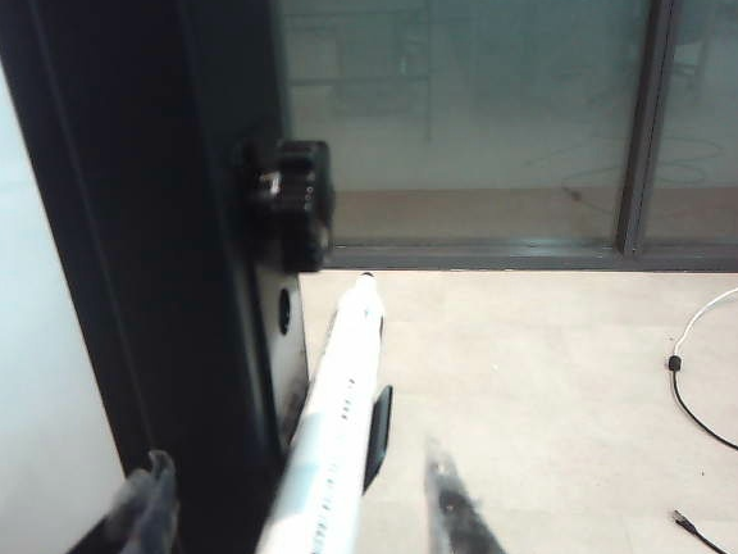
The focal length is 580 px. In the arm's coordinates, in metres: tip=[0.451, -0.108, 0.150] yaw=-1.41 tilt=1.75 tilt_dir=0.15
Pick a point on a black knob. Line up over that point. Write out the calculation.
Black knob: at (287, 191)
Where the gripper would land: (300, 489)
Gap right in the image ≈ 0.001 m
Gap up in the image ≈ 0.010 m
Image right, in the arm's axes = (cos(yaw), sin(yaw)) = (cos(-1.41), sin(-1.41)) = (0.160, -0.987)
Image up, in the arm's axes = (-sin(yaw), cos(yaw)) = (0.987, 0.160)
Move = gap right · image right + gap up · image up = 0.001 · (0.160, -0.987) + 0.010 · (0.987, 0.160) = (0.010, 0.001) m
Goal = tip + move = (0.451, -0.108) + (0.010, 0.001) = (0.461, -0.107) m
Distance to move = √(0.010² + 0.001²) = 0.010 m
Lined up to begin with (within 0.02 m)? 0.010 < 0.02, so yes
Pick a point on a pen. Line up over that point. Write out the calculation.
Pen: at (336, 416)
Where the gripper would land: (300, 489)
Gap right in the image ≈ 0.005 m
Gap up in the image ≈ 0.018 m
Image right, in the arm's axes = (cos(yaw), sin(yaw)) = (cos(-1.41), sin(-1.41)) = (0.160, -0.987)
Image up, in the arm's axes = (-sin(yaw), cos(yaw)) = (0.987, 0.160)
Move = gap right · image right + gap up · image up = 0.005 · (0.160, -0.987) + 0.018 · (0.987, 0.160) = (0.019, -0.002) m
Goal = tip + move = (0.451, -0.108) + (0.019, -0.002) = (0.470, -0.110) m
Distance to move = √(0.019² + (-0.002)²) = 0.019 m
Lined up to begin with (within 0.02 m)? 0.019 < 0.02, so yes
